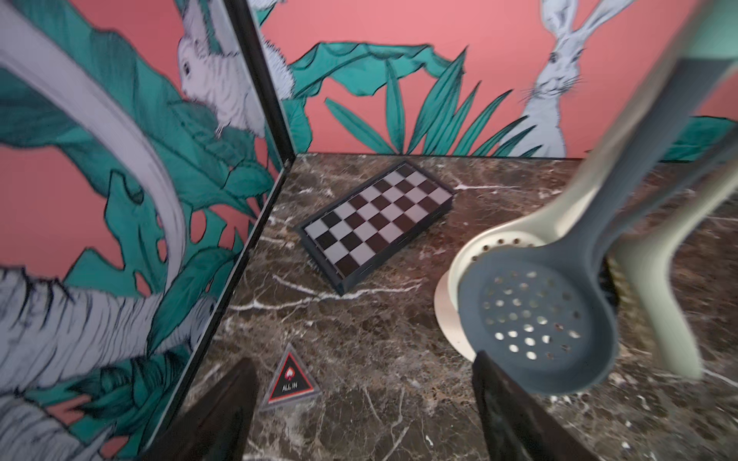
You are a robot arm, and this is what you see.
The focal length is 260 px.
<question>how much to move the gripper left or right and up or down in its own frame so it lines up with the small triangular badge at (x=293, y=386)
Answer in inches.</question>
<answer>Left by 3.2 in, then down by 8.3 in</answer>
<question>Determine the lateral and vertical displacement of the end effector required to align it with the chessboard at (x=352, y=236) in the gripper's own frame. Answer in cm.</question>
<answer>Left by 1.5 cm, then down by 10.4 cm</answer>
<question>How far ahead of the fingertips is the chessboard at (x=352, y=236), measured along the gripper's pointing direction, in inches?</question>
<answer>Approximately 11.0 in</answer>
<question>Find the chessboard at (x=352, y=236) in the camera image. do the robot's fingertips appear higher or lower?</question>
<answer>Lower</answer>
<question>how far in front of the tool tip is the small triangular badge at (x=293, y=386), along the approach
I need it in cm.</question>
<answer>Approximately 12.8 cm</answer>
